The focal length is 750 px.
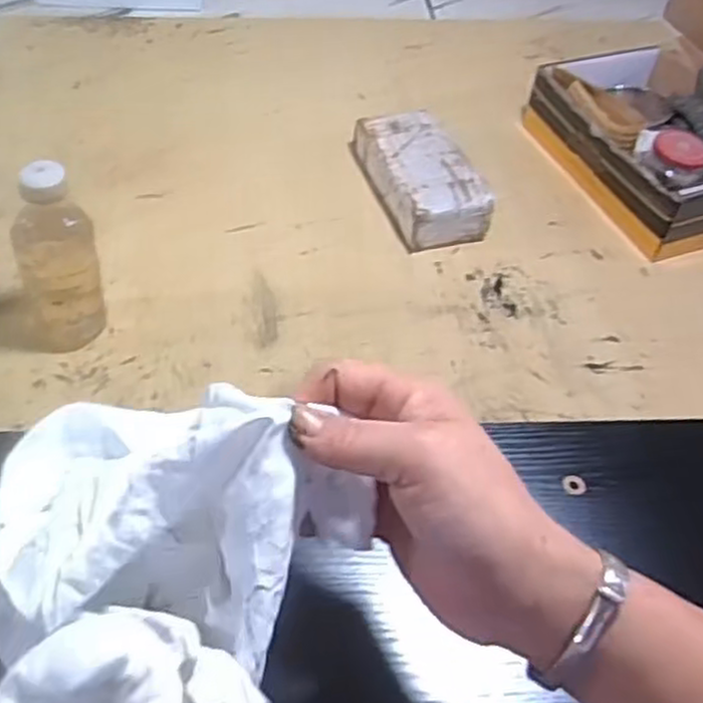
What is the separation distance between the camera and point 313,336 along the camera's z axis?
815mm

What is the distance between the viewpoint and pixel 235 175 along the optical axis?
0.981 meters

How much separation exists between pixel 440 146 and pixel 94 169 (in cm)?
45.7

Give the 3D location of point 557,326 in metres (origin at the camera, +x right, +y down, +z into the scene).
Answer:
(0.232, -0.032, 0.863)

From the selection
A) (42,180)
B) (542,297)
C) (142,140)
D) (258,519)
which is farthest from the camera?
(142,140)

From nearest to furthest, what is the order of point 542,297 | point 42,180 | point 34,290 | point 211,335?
point 42,180 < point 34,290 < point 211,335 < point 542,297

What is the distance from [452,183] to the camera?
0.911 meters

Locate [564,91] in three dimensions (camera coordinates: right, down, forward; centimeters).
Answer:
(29.6, -36.3, 102.1)

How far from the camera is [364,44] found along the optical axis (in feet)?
4.146

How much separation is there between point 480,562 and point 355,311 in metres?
0.588

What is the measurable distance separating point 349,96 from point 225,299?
1.542 feet

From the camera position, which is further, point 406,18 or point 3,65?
point 406,18

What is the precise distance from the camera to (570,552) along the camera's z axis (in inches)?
10.92

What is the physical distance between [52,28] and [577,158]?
88.0 centimetres

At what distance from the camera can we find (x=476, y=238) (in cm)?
94.6

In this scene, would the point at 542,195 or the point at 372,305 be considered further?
the point at 542,195

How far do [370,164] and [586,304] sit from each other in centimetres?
32.6

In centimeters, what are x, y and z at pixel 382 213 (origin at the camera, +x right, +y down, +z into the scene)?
(3.8, -18.0, 95.4)

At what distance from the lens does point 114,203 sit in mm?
926

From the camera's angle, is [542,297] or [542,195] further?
[542,195]

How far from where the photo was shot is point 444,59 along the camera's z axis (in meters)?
1.259

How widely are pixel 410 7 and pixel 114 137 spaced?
707 millimetres

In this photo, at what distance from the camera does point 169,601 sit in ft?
1.188
